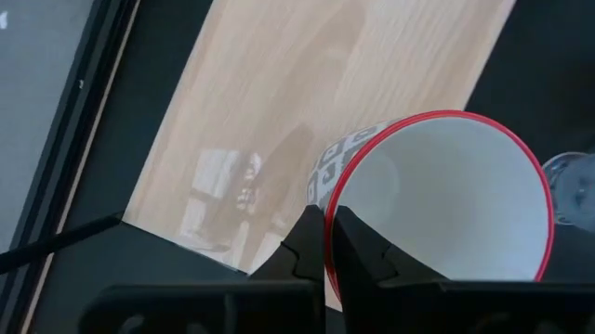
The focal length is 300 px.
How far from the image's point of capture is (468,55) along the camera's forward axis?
223 millimetres

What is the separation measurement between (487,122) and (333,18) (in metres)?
0.151

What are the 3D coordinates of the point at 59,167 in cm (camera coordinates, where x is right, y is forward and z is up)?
(-20.5, 25.3, 0.2)

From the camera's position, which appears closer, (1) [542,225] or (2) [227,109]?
(1) [542,225]

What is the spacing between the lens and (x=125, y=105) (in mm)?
260

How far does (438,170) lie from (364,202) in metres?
0.041

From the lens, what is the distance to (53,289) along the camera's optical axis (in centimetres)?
26.6

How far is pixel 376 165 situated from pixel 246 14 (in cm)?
15.5

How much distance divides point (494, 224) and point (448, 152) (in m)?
0.037

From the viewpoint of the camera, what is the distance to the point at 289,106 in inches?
9.00

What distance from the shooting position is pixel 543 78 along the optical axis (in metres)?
0.264

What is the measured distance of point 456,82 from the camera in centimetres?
22.4

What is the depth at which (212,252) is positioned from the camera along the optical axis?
0.770ft

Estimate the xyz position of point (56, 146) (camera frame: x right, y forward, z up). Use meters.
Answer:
(-0.207, 0.252, 0.021)

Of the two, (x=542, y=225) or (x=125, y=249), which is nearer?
(x=542, y=225)

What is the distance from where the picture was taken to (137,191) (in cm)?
23.2

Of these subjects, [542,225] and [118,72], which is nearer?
[542,225]

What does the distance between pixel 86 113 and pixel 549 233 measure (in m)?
0.323

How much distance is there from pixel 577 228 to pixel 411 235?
0.741 ft

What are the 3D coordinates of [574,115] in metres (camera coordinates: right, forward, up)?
(0.246, 0.267, 0.049)

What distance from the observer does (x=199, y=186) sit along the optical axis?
23.0 centimetres
